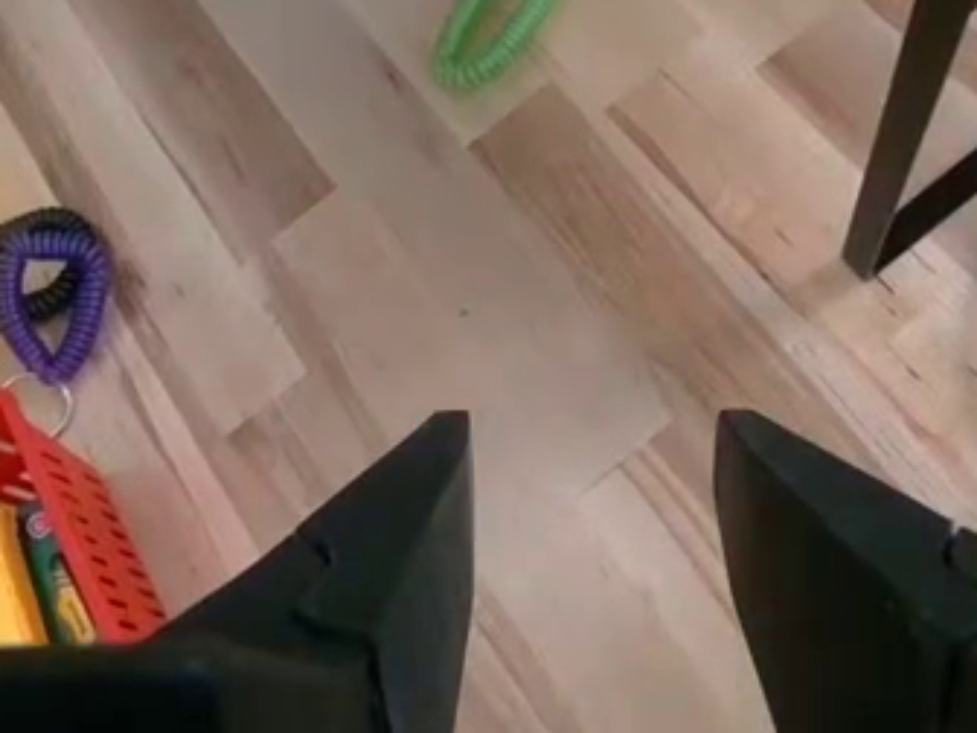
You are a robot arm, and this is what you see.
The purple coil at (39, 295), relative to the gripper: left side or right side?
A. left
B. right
A. left
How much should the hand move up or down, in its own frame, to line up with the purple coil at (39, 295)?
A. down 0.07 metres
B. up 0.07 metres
A. down 0.07 metres
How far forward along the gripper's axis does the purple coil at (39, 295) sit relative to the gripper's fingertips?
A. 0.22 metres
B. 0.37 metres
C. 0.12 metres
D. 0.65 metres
A. 0.22 metres
